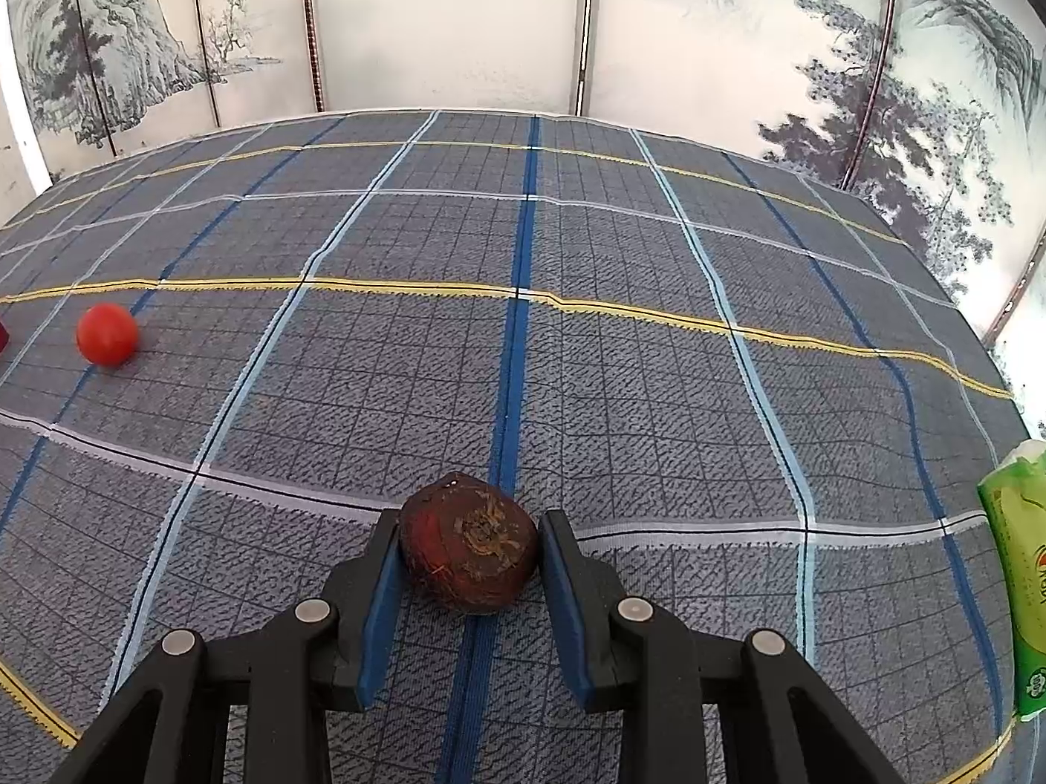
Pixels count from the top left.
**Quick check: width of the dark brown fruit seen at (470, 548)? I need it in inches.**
1.4in

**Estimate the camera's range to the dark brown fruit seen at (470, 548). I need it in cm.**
10.1cm

